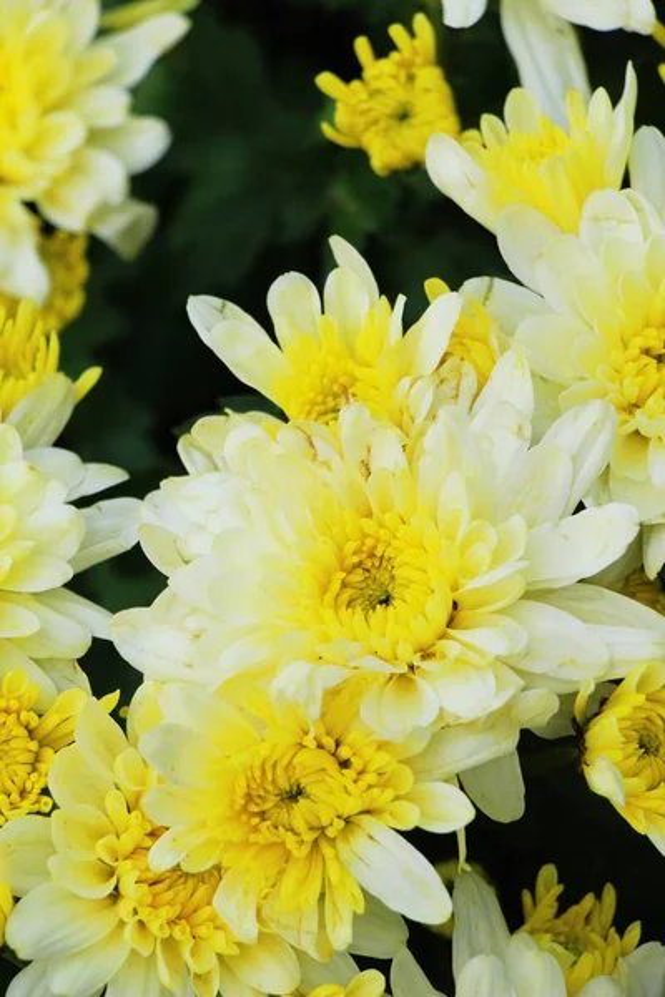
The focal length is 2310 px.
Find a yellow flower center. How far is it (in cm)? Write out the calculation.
Pixel: (311, 786)
Opposite edges: (233, 806), (404, 766)
Apparent size = √((404 − 233)² + (806 − 766)²) = 176 px
Physical size ≈ 2.7 cm
Depth = focal length × physical size / apparent size = 2310 × 2.7 / 176 = 35.4 cm
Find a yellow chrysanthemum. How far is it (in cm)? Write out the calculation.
Pixel: (389, 555)
Opposite edges: (120, 615), (634, 535)
Apparent size = √((634 − 120)² + (615 − 535)²) = 520 px
Physical size ≈ 8.1 cm
Depth = focal length × physical size / apparent size = 2310 × 8.1 / 520 = 36.0 cm
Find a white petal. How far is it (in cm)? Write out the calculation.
Pixel: (394, 871)
Opposite edges: (348, 830), (446, 919)
Apparent size = √((446 − 348)² + (919 − 830)²) = 132 px
Physical size ≈ 2.0 cm
Depth = focal length × physical size / apparent size = 2310 × 2.0 / 132 = 35.0 cm
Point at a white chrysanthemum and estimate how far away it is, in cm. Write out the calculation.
Pixel: (358, 343)
Opposite edges: (201, 336), (504, 346)
Apparent size = √((504 − 201)² + (346 − 336)²) = 303 px
Physical size ≈ 5.0 cm
Depth = focal length × physical size / apparent size = 2310 × 5.0 / 303 = 38.1 cm
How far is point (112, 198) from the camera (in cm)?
42.7
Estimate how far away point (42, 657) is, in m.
0.39
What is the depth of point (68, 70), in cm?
43.1
